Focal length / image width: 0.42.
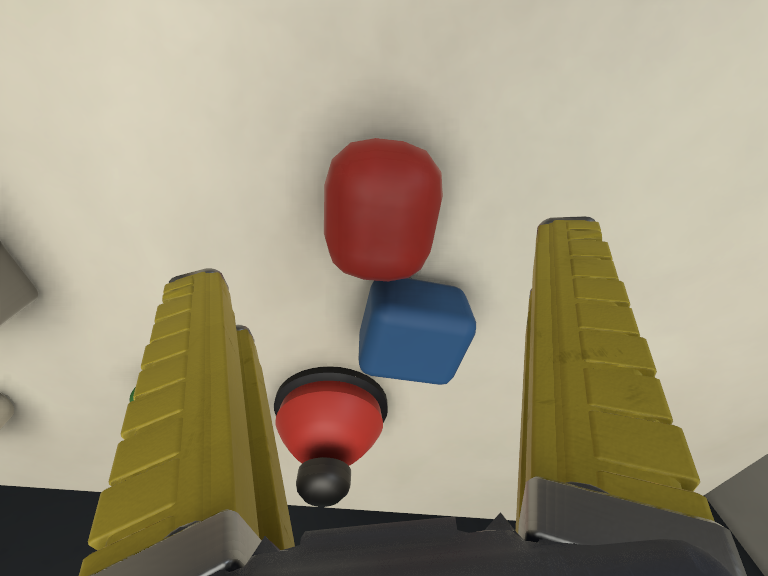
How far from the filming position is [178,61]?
0.799 feet

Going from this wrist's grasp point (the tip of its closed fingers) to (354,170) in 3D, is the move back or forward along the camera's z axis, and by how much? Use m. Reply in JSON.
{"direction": "forward", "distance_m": 0.080}

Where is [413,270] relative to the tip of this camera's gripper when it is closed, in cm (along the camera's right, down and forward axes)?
(2.4, -1.4, 12.4)

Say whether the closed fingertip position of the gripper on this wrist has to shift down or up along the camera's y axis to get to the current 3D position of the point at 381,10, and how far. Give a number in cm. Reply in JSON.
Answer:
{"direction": "up", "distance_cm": 18.6}

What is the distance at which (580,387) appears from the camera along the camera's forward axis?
0.068 metres

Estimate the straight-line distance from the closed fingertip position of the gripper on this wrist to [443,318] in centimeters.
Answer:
16.7

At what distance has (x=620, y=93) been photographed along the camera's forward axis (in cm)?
26.4

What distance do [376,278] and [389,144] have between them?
0.100 m

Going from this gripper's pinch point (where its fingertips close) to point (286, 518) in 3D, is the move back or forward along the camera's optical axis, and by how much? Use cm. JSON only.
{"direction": "back", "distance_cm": 5.4}

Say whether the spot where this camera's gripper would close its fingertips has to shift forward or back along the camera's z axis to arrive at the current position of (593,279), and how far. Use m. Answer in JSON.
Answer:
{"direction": "back", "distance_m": 0.053}

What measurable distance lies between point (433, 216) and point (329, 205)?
7.5 centimetres

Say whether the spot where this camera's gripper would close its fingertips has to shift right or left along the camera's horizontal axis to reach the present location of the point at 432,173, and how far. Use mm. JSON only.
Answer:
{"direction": "right", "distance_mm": 34}

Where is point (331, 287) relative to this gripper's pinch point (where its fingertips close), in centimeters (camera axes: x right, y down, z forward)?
(-5.4, 0.0, 21.0)

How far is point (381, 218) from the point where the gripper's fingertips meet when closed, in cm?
10.0

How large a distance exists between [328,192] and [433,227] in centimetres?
8.1

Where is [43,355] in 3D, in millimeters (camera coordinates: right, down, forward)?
(-394, 78, 398)

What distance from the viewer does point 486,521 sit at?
4.460 ft

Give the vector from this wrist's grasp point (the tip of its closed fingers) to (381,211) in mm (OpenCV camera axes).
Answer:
(-1, -51, 86)

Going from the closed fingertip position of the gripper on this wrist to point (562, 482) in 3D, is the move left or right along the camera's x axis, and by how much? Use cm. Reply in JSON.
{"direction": "right", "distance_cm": 2.8}

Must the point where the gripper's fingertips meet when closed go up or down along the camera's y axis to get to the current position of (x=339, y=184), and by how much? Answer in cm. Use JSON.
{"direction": "up", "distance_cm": 7.0}
